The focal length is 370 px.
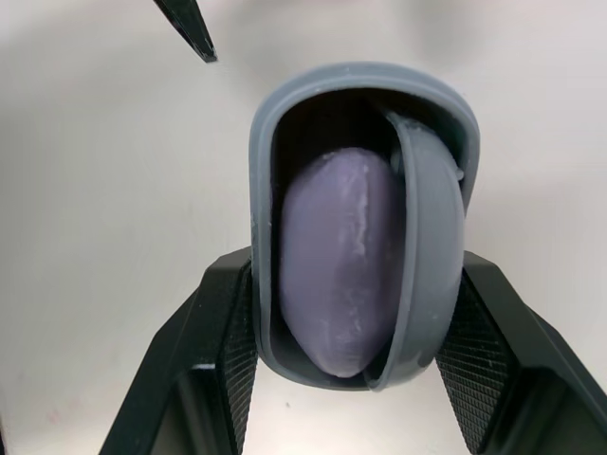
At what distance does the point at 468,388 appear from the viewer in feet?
0.22

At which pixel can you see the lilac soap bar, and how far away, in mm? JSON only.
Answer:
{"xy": [333, 256], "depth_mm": 59}

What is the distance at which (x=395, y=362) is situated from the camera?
0.06 m

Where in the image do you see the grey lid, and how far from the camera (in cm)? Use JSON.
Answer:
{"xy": [431, 256], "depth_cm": 5.8}

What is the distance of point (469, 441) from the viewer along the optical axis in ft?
0.23

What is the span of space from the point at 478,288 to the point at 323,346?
0.03 meters

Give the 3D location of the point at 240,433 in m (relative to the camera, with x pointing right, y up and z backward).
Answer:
(-0.012, -0.037, -0.065)

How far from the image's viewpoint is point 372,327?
62 millimetres

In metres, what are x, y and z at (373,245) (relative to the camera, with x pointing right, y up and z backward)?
(0.011, -0.003, -0.058)

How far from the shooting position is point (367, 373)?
70mm

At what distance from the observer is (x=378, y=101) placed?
6.2 cm

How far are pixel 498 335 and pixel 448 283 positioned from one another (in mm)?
12

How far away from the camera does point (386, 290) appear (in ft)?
0.20

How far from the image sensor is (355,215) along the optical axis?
57 mm

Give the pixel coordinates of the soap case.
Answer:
(360,115)
